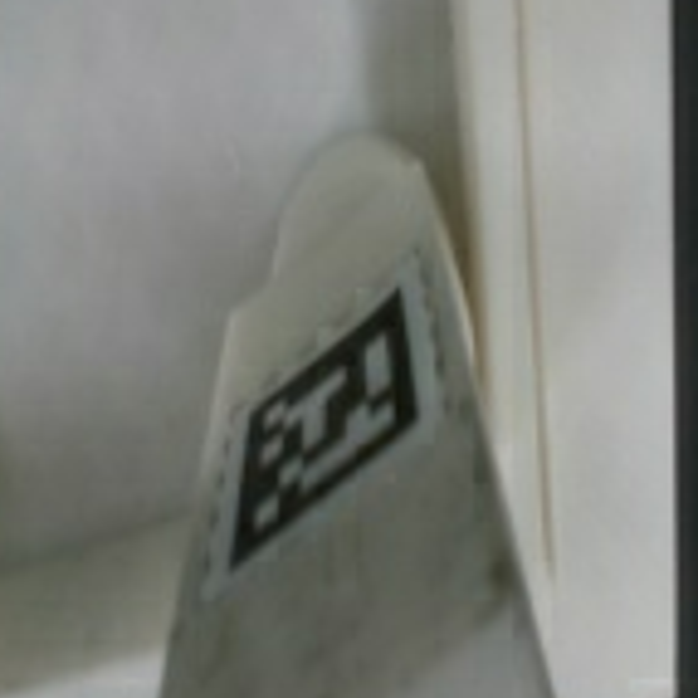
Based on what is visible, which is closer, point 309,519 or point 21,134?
point 309,519

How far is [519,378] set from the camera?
0.12 meters

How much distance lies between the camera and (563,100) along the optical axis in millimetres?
109

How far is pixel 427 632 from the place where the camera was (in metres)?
0.06

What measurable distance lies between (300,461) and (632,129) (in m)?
0.06

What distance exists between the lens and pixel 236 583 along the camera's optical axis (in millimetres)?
76

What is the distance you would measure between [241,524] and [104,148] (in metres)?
0.07

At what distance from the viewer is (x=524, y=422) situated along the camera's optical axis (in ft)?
0.39

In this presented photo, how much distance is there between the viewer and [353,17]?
0.13m

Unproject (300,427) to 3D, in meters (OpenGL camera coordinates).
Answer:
(-0.006, -0.005, -0.089)

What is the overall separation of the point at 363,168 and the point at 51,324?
58mm

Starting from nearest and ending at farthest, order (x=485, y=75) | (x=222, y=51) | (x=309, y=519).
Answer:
(x=309, y=519) < (x=485, y=75) < (x=222, y=51)

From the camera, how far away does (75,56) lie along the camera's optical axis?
0.13 meters

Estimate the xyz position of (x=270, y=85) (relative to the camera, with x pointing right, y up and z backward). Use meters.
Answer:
(-0.013, 0.025, -0.133)

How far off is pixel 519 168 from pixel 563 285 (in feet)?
0.04

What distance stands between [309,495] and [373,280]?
0.03 meters

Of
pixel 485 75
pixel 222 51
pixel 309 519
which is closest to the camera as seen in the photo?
pixel 309 519

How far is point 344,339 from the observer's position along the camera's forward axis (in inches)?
3.80

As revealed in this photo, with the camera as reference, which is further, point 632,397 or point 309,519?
point 632,397

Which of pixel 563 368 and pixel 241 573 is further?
pixel 563 368

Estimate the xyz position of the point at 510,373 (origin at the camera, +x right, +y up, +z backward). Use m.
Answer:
(0.025, -0.002, -0.118)

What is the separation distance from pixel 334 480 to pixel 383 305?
2.3 centimetres

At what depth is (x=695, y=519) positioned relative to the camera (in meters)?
0.16
